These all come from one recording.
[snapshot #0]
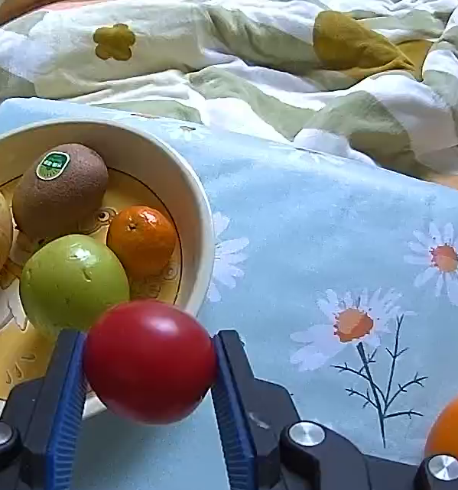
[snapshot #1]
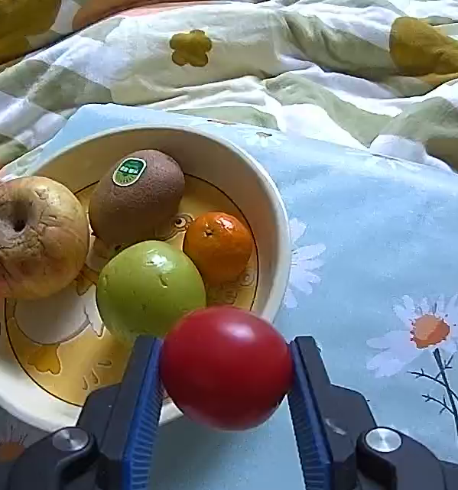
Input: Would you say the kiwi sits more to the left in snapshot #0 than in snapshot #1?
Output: yes
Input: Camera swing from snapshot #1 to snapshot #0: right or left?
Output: right
